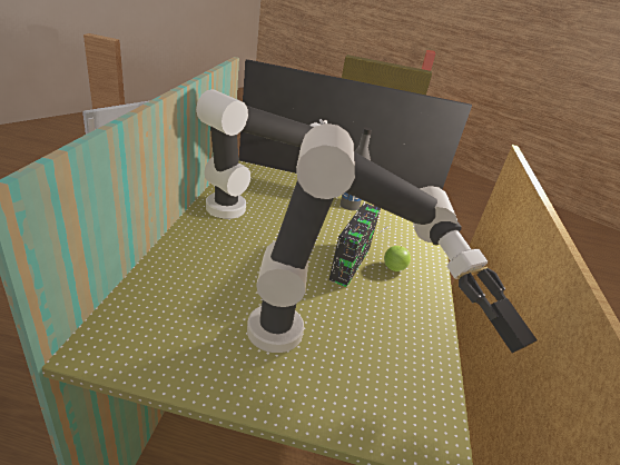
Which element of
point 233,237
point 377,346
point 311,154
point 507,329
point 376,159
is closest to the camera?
point 311,154

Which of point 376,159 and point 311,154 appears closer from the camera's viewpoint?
point 311,154

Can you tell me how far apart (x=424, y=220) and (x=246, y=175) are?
0.63 m

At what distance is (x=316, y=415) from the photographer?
0.89 m

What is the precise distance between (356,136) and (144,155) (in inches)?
39.01

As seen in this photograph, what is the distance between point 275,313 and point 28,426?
1.25 metres

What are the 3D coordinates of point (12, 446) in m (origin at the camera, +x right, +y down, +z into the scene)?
(-1.045, 0.753, 1.526)

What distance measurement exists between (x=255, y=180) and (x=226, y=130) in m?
0.46

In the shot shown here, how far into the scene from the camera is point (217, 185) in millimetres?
1416

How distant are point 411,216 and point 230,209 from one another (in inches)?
25.67

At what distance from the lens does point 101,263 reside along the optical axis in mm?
1023

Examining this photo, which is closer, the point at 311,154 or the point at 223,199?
the point at 311,154

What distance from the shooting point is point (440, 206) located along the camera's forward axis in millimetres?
1054

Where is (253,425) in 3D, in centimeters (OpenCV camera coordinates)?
(-11.1, 37.6, 85.1)

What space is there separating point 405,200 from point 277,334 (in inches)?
16.46

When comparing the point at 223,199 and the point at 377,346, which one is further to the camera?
the point at 223,199

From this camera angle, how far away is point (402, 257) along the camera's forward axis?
1.31m

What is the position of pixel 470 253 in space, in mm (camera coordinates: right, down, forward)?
(375, 48, 1037)

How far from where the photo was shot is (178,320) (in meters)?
1.05

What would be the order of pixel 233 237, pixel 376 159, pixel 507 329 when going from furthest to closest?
1. pixel 376 159
2. pixel 233 237
3. pixel 507 329

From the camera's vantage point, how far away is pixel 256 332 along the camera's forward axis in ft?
3.31

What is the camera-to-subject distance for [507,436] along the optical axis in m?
1.11

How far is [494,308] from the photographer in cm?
97.8
